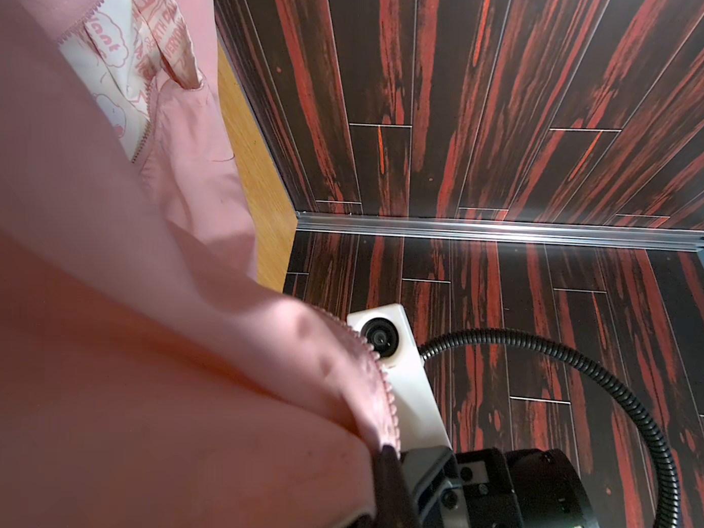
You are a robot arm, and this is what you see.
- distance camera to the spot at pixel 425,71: 0.499 m.
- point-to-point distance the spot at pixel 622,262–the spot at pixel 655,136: 0.312 m.
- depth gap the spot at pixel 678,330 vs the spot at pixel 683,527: 0.137 m.
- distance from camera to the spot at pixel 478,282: 0.762 m.
